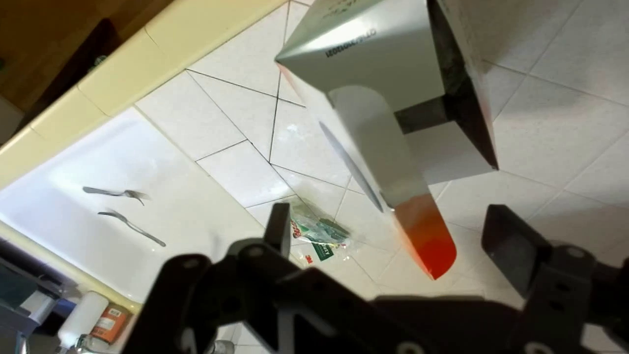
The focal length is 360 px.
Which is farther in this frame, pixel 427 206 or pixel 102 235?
pixel 102 235

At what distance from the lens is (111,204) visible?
100.7 centimetres

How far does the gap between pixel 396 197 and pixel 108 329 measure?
3.965 ft

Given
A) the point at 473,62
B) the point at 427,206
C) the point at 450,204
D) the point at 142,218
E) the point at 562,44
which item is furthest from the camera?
the point at 142,218

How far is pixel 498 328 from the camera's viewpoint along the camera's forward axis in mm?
86

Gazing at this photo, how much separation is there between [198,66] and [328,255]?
0.326m

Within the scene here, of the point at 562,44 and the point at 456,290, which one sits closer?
the point at 562,44

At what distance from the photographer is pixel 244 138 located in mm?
454

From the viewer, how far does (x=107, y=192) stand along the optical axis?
37.87 inches

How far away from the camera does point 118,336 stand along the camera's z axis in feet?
3.595

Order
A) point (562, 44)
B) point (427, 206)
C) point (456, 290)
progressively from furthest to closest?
1. point (456, 290)
2. point (562, 44)
3. point (427, 206)

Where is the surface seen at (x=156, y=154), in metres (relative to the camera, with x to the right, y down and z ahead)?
(-0.356, -0.052, 0.796)

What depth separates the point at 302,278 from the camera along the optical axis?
95 millimetres

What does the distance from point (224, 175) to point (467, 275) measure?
1.295 feet

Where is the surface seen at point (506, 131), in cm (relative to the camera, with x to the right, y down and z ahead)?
(18.7, -4.7, 35.8)

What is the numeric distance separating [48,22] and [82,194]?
1004mm

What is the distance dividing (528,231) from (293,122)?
315 mm

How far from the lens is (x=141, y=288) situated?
1.131 metres

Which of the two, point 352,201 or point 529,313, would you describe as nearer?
point 529,313

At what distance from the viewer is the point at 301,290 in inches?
3.53

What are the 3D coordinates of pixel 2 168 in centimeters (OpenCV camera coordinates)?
(-57.9, -1.8, 66.5)

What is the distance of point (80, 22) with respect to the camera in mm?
1490

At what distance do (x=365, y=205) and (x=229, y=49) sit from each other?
10.17 inches
